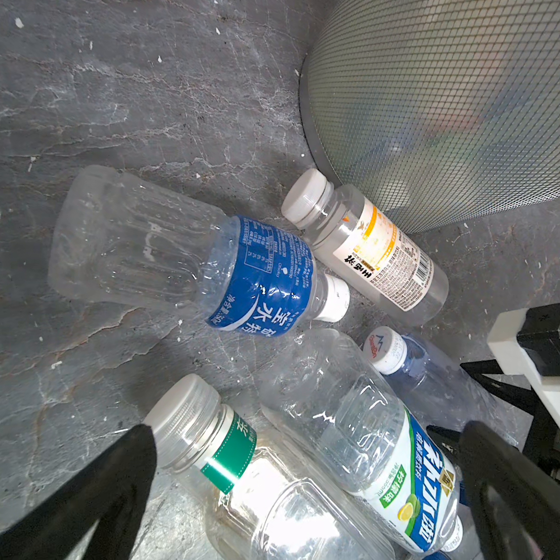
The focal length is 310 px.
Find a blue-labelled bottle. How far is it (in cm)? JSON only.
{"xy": [146, 248], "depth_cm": 14.0}
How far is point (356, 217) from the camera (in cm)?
21.9
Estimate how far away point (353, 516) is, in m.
0.181
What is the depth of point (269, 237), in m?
0.178
